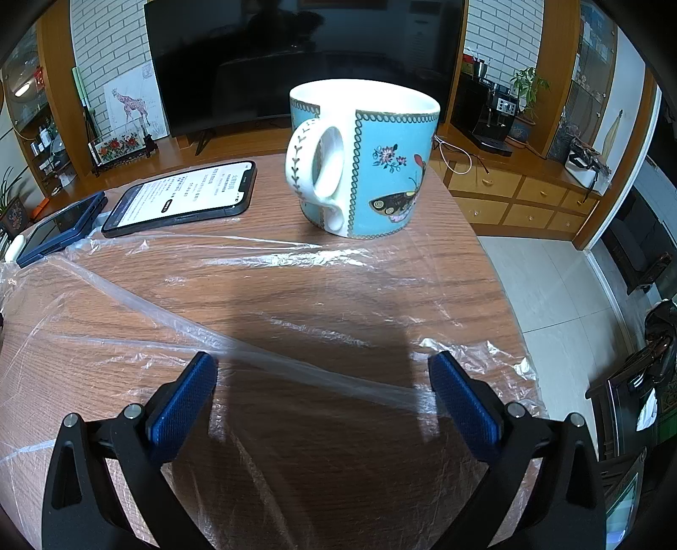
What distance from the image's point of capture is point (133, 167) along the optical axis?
914 millimetres

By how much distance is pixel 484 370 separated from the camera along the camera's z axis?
10.8cm

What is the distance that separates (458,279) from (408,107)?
0.371ft

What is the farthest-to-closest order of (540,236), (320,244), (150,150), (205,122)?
(540,236) > (150,150) > (205,122) > (320,244)

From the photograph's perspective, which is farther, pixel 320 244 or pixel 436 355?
pixel 320 244

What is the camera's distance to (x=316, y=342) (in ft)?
0.395

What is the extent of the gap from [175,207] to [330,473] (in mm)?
199

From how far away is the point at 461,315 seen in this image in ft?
0.416

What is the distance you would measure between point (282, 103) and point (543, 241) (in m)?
1.758

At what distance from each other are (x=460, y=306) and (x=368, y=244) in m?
0.066

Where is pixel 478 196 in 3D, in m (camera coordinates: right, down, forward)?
(0.759, -0.437, 1.077)

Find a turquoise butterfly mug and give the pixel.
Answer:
[368, 163]

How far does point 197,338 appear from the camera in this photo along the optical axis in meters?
0.121

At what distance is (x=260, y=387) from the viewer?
10.8 centimetres

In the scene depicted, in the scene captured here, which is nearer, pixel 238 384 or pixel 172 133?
pixel 238 384

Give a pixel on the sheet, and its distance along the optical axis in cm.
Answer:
(262, 351), 11.7 cm

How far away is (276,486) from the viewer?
0.082 meters

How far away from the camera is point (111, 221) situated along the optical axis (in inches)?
6.73

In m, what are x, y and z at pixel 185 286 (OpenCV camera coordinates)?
(-0.083, 0.001, 0.139)
